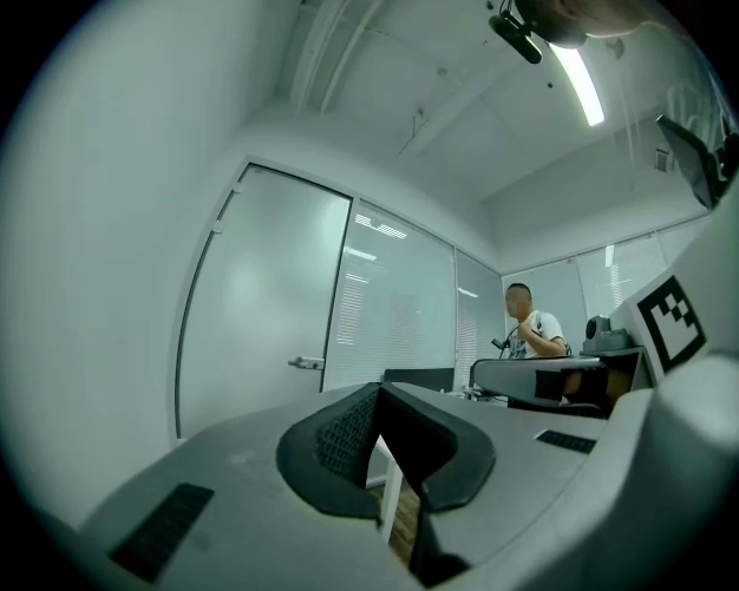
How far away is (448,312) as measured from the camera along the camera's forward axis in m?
1.737

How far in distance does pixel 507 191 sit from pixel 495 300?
2002 millimetres

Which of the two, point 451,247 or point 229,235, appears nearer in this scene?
point 229,235

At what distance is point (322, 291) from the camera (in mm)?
1208

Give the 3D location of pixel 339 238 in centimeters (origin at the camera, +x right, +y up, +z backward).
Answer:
(-23.3, 43.8, -133.5)

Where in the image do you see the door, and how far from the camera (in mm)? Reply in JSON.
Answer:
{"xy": [260, 339], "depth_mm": 973}

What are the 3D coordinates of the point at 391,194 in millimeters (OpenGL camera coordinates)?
(217, 1026, -1651)

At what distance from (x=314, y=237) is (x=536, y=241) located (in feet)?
9.870

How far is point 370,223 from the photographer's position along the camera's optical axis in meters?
1.475

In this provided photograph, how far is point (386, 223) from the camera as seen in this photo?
1.559 metres

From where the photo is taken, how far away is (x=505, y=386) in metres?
0.106

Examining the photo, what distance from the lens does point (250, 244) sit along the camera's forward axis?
1032mm

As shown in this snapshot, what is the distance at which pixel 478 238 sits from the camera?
7.623 ft

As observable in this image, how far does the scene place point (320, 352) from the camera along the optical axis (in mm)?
1126

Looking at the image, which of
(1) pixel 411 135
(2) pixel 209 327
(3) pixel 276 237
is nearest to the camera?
(2) pixel 209 327

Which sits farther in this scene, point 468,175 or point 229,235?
point 468,175

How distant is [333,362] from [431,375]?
89.3cm

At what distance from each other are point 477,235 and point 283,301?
8.705ft
